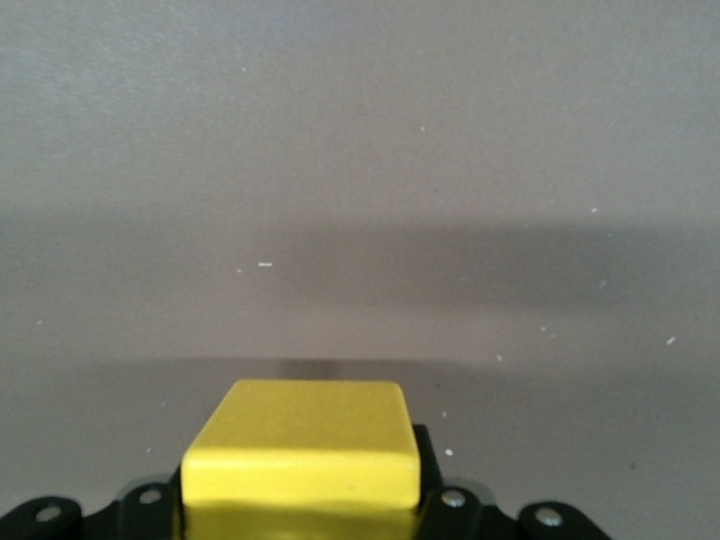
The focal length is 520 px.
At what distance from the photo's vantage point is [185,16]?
0.544 feet

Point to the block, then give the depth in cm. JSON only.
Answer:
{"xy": [304, 470], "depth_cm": 11.2}

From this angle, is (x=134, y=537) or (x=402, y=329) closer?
(x=134, y=537)

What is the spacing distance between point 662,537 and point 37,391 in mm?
251

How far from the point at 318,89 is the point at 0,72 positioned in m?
0.105

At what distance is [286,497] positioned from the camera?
0.112 meters

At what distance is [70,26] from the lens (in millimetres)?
166

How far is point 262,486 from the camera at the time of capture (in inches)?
4.41

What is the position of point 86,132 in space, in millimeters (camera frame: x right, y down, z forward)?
(-92, -46, 173)

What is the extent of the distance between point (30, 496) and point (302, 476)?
153 millimetres

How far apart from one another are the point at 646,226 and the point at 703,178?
25mm

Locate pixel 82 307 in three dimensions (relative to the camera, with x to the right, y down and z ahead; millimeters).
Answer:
(-99, 14, 185)

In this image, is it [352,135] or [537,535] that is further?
[352,135]

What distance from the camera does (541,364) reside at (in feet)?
0.637

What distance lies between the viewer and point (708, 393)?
0.199 meters

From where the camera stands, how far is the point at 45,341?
188 millimetres

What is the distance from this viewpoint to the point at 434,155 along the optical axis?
17.7 centimetres

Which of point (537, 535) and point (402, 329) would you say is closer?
point (537, 535)
